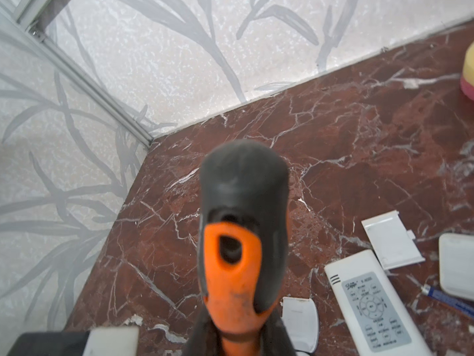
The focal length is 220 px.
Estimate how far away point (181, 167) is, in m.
0.566
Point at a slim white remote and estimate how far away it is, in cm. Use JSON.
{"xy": [394, 352], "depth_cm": 19.4}
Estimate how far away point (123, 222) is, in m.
0.571
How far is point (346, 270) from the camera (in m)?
0.247
